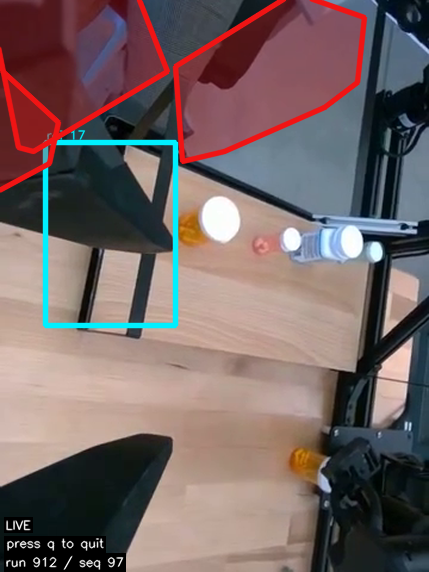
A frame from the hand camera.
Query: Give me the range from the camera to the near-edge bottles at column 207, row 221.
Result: 38.1 cm.
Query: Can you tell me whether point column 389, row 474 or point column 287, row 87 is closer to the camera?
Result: Point column 389, row 474.
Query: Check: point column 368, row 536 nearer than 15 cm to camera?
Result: No.
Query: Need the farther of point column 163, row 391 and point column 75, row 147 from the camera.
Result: Point column 163, row 391.
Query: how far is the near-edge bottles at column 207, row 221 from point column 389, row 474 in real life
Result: 40.4 cm.
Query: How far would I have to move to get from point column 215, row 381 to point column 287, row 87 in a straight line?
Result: 170.7 cm.
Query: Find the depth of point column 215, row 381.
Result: 50.3 cm.
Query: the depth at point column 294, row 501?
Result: 56.2 cm.
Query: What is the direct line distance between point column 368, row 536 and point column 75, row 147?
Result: 36.2 cm.
